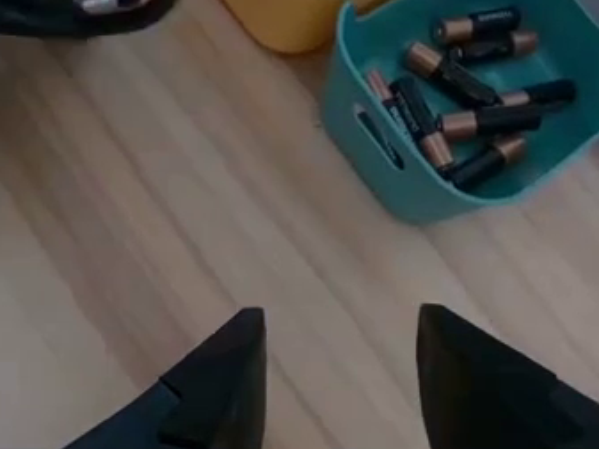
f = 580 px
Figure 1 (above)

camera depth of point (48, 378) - 21.7 centimetres
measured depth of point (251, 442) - 8.6 centimetres
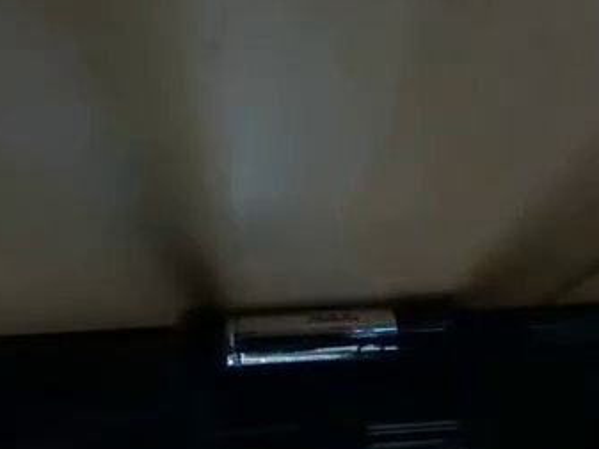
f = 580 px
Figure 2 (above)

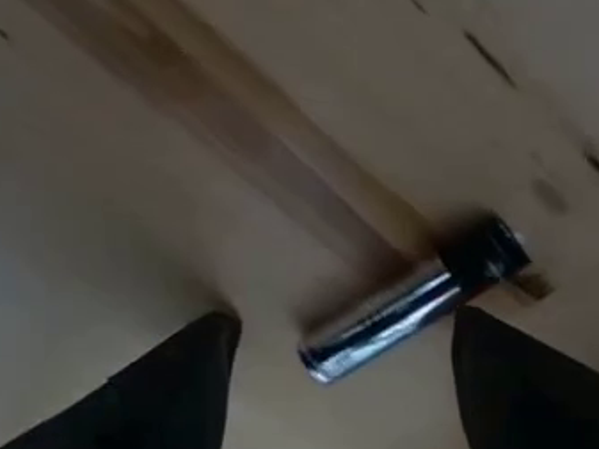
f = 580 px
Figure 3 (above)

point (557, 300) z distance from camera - 11.4 centimetres
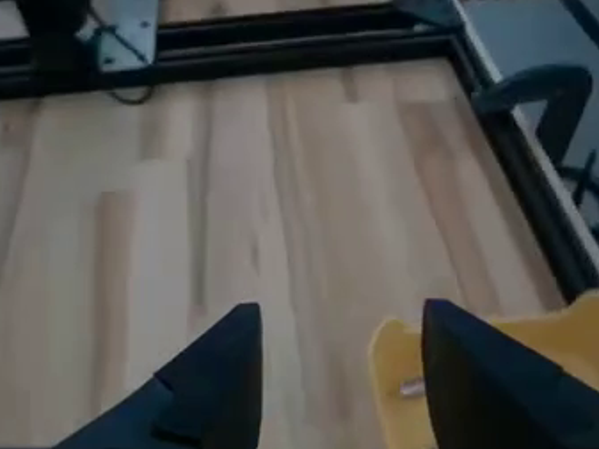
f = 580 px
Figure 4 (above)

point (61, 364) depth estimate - 35.9 centimetres
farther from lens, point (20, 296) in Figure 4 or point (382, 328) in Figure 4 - point (20, 296) in Figure 4
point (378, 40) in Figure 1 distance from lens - 28.2 centimetres
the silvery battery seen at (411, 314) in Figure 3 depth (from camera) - 10.5 centimetres
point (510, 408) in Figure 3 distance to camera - 8.1 centimetres
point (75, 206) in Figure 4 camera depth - 44.0 centimetres
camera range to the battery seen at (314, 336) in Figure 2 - 9.8 centimetres
